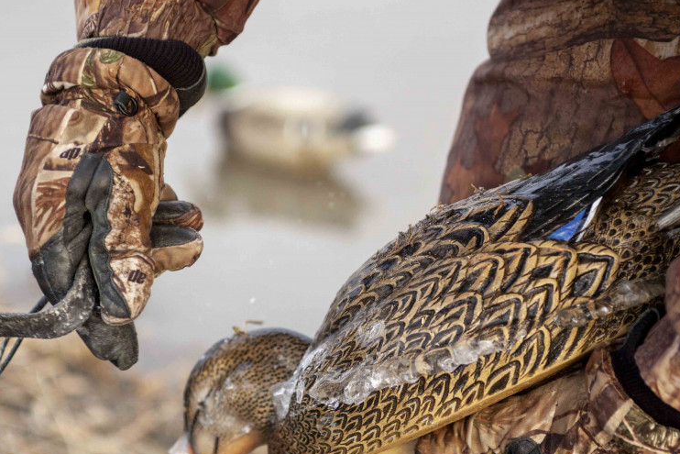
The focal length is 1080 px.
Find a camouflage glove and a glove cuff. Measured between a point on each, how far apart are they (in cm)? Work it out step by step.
Camouflage glove: at (108, 183), depth ≈ 58.0 cm
Glove cuff: at (107, 85), depth ≈ 59.0 cm
Difference across the image ≈ 5.5 cm
Depth difference = 59.0 - 58.0 = 1.0 cm
Distance = sqrt(difference across the image^2 + depth difference^2) = sqrt(5.5^2 + 1.0^2) = 5.6 cm
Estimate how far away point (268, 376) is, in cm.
73.5
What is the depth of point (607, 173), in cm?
56.9
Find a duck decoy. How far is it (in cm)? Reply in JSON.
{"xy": [454, 311], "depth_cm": 55.4}
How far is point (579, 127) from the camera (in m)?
0.694
